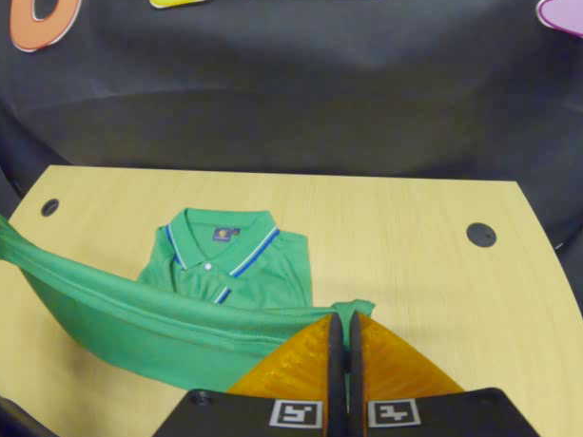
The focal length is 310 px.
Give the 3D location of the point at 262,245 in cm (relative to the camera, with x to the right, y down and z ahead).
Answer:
(-4.4, 4.6, 44.7)

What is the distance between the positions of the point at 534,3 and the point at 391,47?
0.247m

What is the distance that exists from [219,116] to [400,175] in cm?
35.1

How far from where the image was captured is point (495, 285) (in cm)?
36.3

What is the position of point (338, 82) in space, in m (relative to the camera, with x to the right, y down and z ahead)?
(0.062, -0.223, 0.398)

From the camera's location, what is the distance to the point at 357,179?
0.549 meters

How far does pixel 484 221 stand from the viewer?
1.473 feet

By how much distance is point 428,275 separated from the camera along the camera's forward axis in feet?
1.295

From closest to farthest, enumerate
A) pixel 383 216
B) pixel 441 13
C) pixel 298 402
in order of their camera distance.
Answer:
pixel 298 402, pixel 441 13, pixel 383 216

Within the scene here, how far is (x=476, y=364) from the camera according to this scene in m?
0.290

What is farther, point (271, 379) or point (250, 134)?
point (250, 134)

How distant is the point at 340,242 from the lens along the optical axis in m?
0.450

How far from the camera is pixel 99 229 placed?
477mm

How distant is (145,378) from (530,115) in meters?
0.735

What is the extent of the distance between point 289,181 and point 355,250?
198mm

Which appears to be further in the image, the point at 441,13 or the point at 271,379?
the point at 441,13

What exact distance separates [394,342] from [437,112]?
43.2cm

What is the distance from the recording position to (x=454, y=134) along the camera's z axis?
0.443 metres

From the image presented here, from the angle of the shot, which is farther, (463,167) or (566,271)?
(566,271)

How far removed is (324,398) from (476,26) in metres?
0.475

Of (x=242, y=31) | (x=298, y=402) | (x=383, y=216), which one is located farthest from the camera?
(x=383, y=216)

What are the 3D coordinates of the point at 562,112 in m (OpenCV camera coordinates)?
(0.473, -0.202, 0.348)

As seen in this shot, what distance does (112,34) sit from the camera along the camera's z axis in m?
0.358
